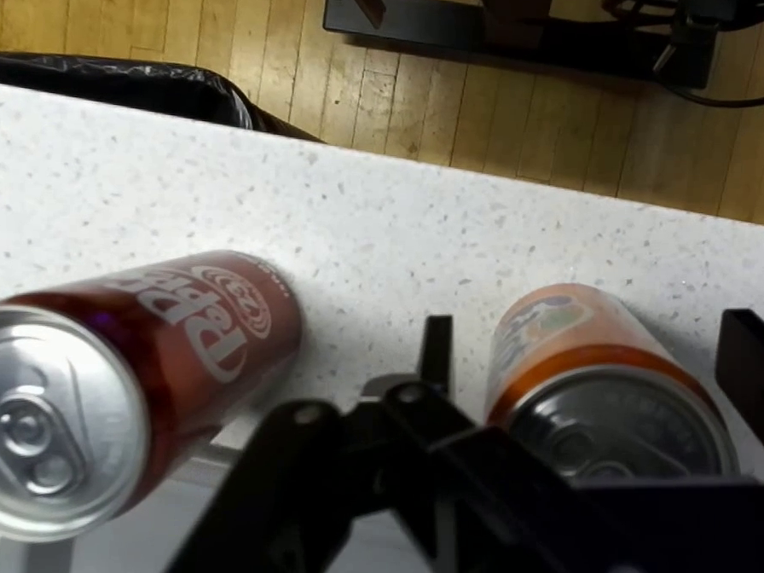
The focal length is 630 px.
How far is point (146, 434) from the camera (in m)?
0.145
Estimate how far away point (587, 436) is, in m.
0.132
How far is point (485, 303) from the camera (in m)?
0.237
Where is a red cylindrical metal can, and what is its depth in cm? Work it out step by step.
Position in the image: (90, 377)
Edges: (60, 286), (160, 480)
Apparent size = √((160 - 60)² + (480 - 286)²) = 218 px
Physical size ≈ 5.2 cm
Depth = focal length × physical size / apparent size = 630 × 5.2 / 218 = 15.0 cm
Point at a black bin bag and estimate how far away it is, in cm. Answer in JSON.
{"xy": [185, 91], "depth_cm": 61.8}
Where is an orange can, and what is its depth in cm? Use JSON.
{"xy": [594, 396], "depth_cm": 13.3}
